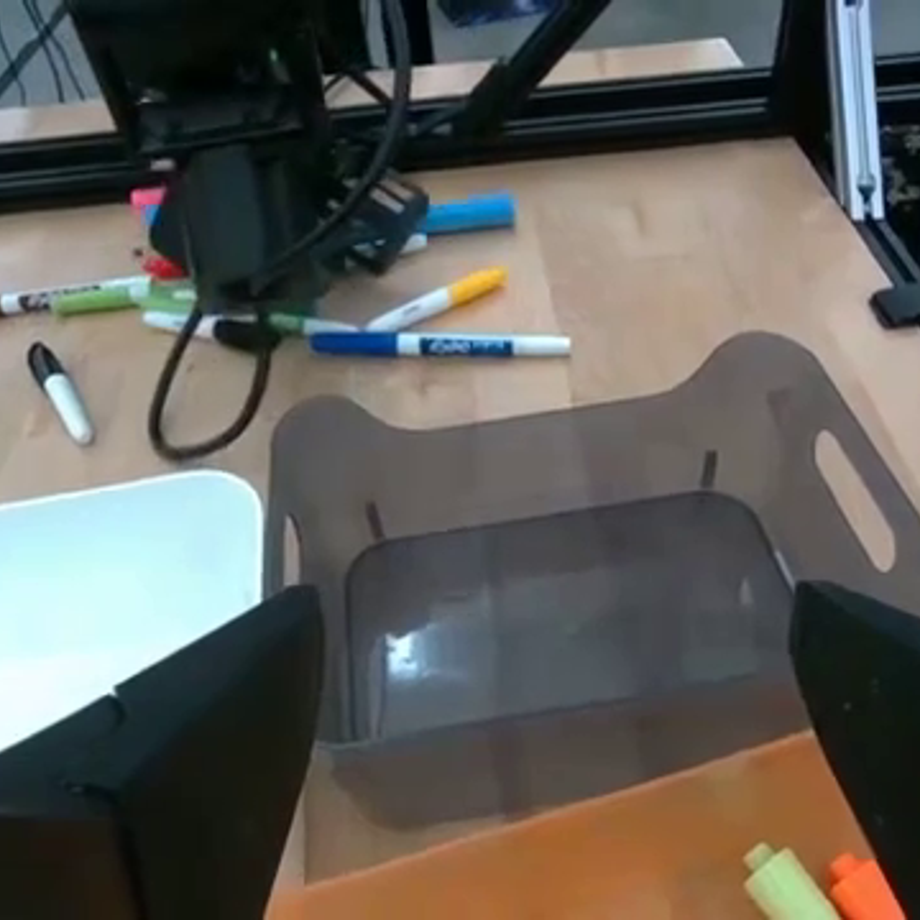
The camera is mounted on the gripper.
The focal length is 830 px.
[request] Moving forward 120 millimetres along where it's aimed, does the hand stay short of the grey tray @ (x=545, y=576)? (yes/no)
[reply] Yes.
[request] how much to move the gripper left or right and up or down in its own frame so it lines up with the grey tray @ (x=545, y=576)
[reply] Right 18 millimetres / down 100 millimetres.
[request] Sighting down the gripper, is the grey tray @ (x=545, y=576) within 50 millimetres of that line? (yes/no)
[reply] No.
